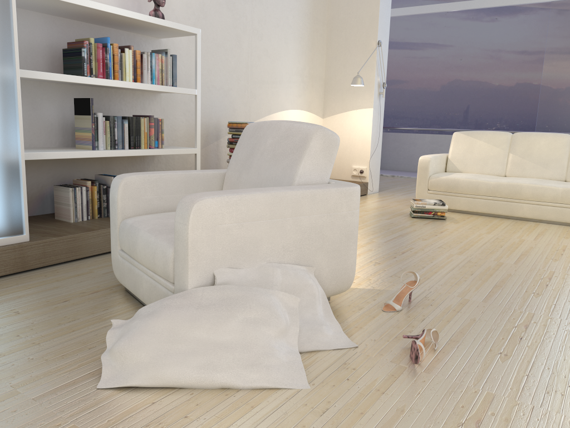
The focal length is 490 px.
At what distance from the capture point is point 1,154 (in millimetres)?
2527

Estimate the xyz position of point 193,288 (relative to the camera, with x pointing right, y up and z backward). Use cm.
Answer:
(-33, -27, -179)

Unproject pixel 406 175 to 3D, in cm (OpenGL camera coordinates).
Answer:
(217, 68, -879)

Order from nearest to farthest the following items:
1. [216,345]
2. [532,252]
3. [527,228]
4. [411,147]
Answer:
1. [216,345]
2. [532,252]
3. [527,228]
4. [411,147]

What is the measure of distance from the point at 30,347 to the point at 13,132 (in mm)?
1272

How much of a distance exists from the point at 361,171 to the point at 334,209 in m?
4.23

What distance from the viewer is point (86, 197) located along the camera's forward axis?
10.8 ft

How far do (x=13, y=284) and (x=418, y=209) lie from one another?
3.51 meters

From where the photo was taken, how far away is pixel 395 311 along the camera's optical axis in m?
2.30

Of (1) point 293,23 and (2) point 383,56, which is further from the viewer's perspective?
(2) point 383,56

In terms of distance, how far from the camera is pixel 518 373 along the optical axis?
5.74 ft

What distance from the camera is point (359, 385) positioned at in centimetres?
162

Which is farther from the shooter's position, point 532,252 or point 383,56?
point 383,56

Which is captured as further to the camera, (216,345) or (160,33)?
(160,33)

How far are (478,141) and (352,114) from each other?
158cm

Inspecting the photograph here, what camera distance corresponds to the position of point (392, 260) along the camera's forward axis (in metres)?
3.20

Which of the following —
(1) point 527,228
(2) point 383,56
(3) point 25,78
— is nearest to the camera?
(3) point 25,78

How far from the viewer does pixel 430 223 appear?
451 centimetres

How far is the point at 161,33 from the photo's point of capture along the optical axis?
152 inches

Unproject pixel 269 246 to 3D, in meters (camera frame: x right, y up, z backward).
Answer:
(-0.06, -0.13, -1.97)

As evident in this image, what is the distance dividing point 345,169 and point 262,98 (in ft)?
5.33

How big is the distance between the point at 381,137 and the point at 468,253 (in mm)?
3280

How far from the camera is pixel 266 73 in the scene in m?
5.41
